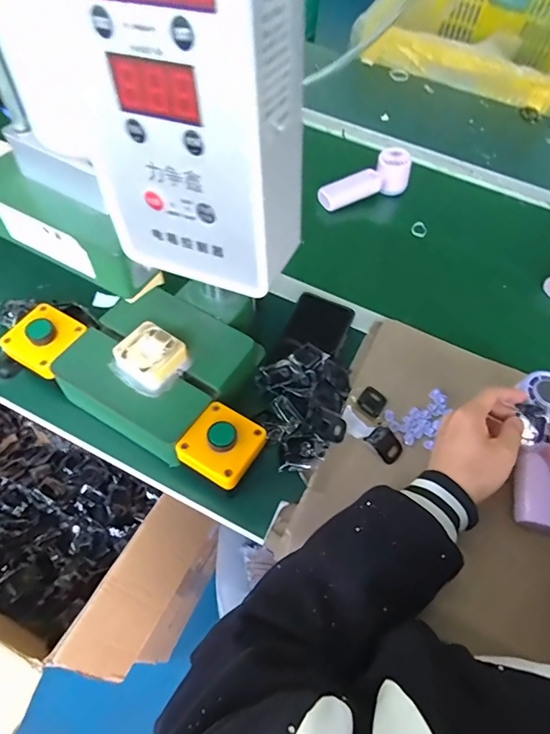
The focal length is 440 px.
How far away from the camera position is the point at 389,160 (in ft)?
2.401

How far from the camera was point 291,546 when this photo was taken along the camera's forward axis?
424 mm

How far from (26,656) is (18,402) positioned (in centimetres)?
29.4

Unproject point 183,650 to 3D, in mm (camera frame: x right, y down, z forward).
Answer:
(-207, 643, 988)

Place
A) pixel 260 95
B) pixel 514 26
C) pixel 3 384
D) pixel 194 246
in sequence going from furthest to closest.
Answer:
1. pixel 514 26
2. pixel 3 384
3. pixel 194 246
4. pixel 260 95

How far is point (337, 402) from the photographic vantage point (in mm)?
508

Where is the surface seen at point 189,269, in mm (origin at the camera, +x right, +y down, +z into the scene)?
(-45, -52, 241)

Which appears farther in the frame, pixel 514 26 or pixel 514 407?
pixel 514 26

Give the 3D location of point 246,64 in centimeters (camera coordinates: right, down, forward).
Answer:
(-0.9, -10.3, 15.5)

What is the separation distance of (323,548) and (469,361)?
320 mm

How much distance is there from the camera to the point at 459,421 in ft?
1.330

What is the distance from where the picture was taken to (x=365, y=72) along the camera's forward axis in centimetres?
103.6

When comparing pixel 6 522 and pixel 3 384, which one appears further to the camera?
pixel 6 522

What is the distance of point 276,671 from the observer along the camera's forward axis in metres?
0.250

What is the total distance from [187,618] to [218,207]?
998 mm

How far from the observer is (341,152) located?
34.54 inches

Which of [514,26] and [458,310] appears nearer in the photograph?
[458,310]

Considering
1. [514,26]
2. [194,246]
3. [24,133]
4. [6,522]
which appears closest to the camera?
[194,246]

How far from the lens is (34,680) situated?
1.622ft

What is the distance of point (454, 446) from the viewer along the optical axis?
399 millimetres

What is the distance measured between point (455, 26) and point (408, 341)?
1.364m

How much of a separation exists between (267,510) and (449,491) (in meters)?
0.178
